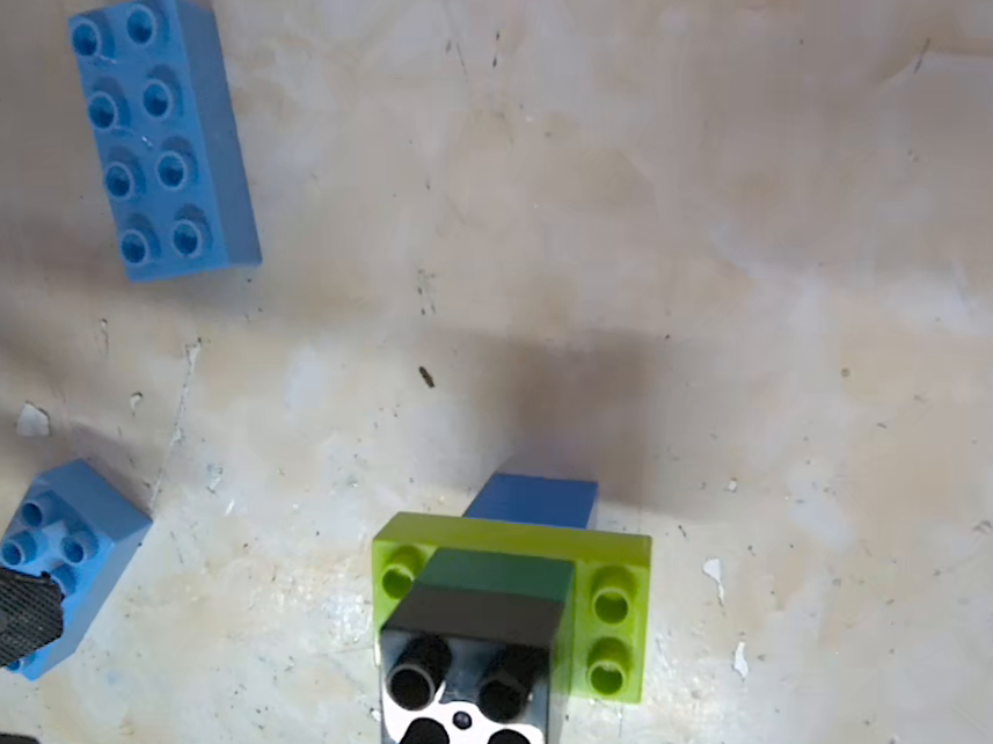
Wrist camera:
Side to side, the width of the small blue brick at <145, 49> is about 36 millimetres.
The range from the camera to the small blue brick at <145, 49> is 197 millimetres.
